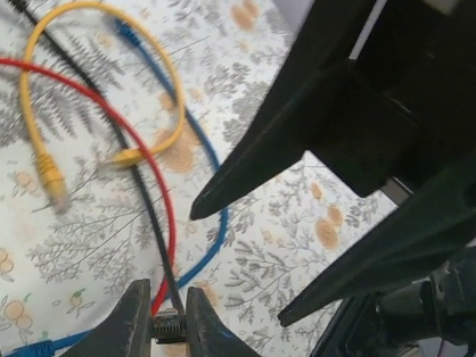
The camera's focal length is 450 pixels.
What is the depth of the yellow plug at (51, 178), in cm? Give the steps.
Actual size ≈ 4.3 cm
Endpoints: (39, 155), (66, 207)
Apparent size = √((66 - 39)² + (207 - 155)²) = 59 px
Distance = focal length · actual size / apparent size = 450 · 4.3 / 59 = 32.8 cm
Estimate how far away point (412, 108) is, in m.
0.173
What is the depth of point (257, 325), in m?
0.404
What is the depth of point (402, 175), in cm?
19.8
